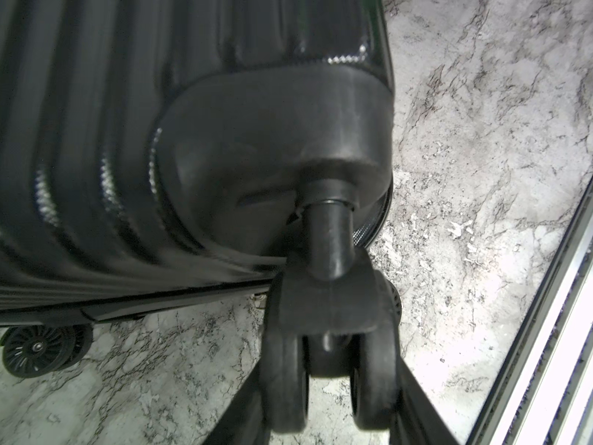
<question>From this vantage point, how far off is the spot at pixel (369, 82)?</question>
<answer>0.060 m</answer>
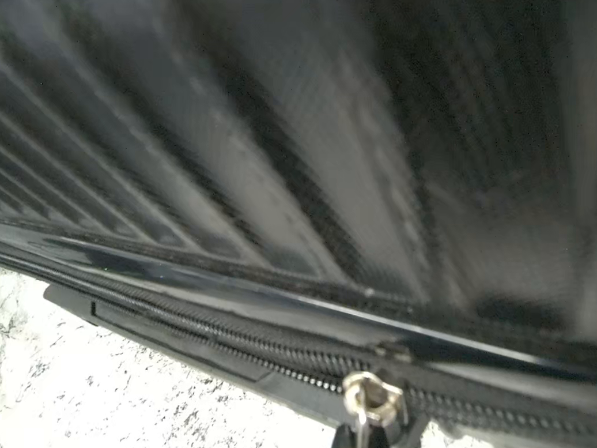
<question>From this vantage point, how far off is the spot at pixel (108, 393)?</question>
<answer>0.296 m</answer>
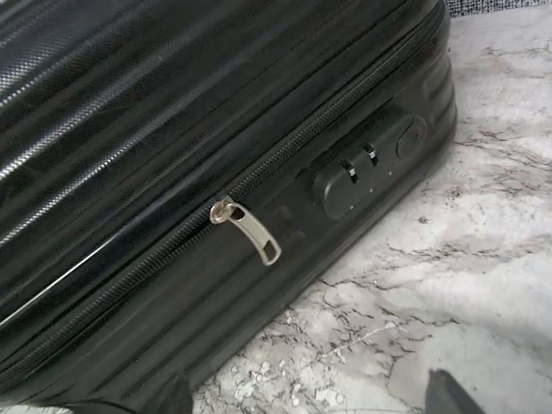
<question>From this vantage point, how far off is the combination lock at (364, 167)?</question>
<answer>0.201 m</answer>
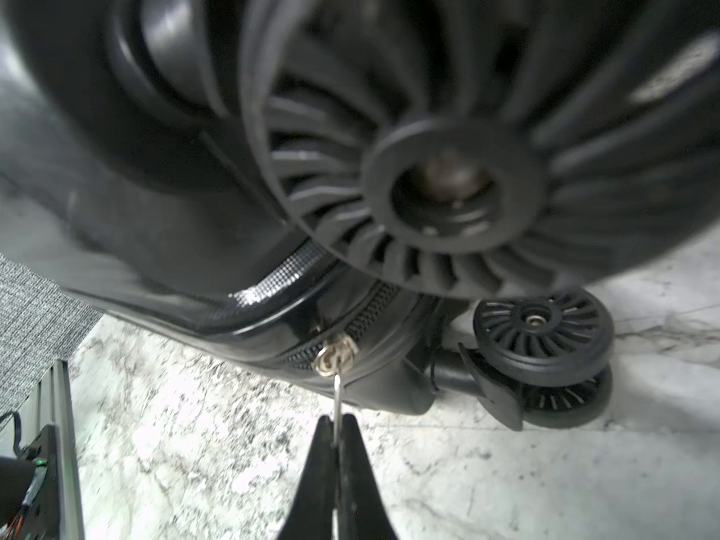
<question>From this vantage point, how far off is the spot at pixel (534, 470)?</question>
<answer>0.151 m</answer>
